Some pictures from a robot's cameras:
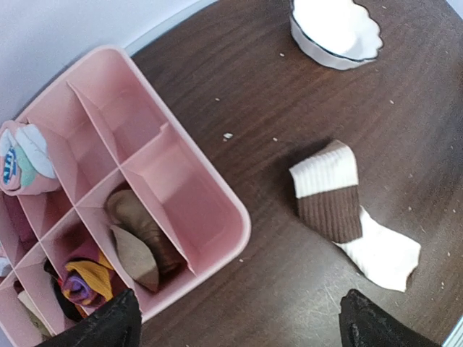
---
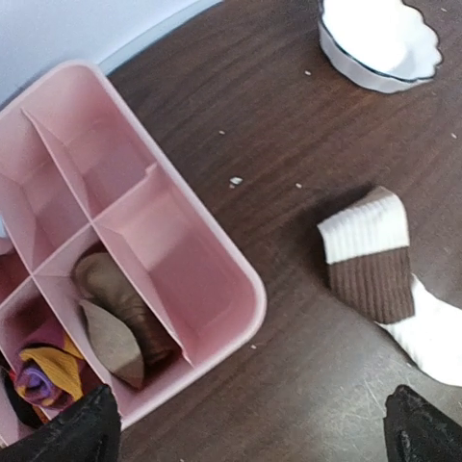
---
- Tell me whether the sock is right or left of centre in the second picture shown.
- Right.
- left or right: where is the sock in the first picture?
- Right.
